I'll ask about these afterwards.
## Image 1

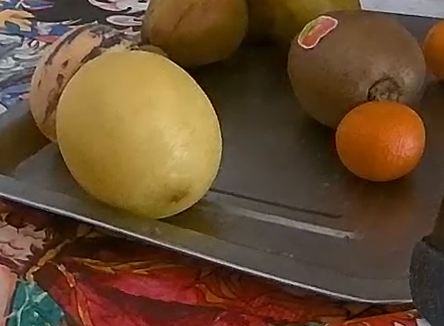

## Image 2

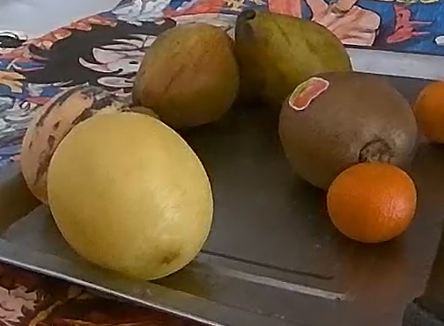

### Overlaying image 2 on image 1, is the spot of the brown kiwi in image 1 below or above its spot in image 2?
Above

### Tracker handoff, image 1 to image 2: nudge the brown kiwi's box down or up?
Down

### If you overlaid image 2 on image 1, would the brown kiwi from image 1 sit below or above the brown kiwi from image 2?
Above

